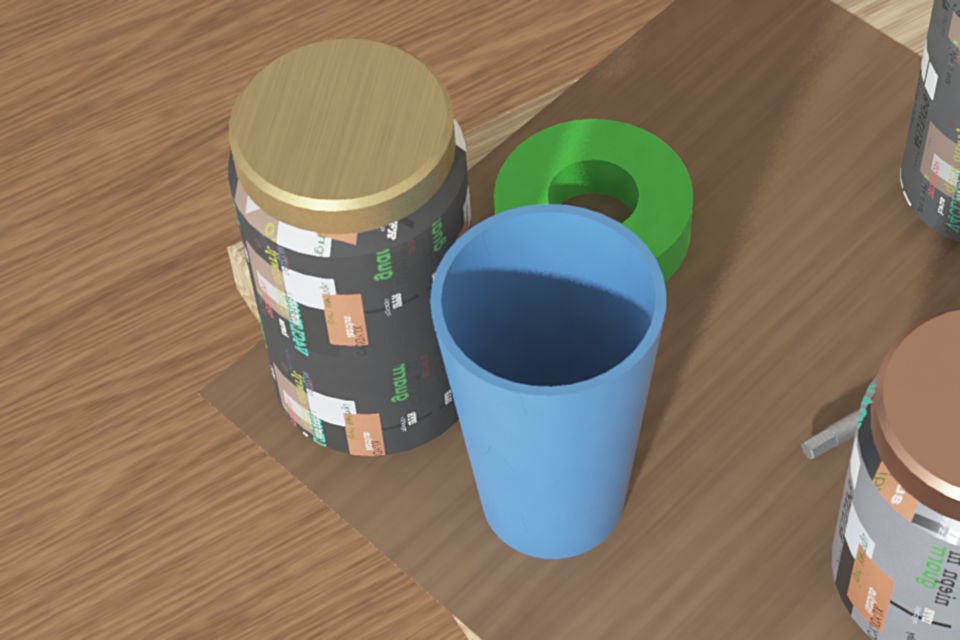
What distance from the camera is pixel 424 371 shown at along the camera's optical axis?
0.650 metres

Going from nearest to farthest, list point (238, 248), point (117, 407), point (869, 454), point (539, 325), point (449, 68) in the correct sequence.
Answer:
point (869, 454), point (539, 325), point (238, 248), point (117, 407), point (449, 68)

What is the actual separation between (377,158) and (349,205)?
0.057 ft

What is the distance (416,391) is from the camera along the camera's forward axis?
2.154 ft

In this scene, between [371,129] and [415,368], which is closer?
[371,129]

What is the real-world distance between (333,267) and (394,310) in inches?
1.17

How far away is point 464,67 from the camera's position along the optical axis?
74.86 inches

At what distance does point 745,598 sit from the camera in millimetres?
653

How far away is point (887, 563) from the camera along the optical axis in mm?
598

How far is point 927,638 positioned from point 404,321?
0.183 metres

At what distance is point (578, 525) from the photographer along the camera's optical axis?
64.4 cm

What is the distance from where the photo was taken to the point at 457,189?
60.4cm

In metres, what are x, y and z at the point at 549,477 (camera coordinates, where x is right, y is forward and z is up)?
(0.021, 0.611, -0.047)

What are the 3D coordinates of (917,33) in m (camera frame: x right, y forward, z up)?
(0.167, 0.787, 0.109)

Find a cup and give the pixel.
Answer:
(550, 331)

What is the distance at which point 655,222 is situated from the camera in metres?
0.716

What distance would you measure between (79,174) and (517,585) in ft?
4.146

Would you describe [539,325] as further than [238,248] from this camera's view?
No
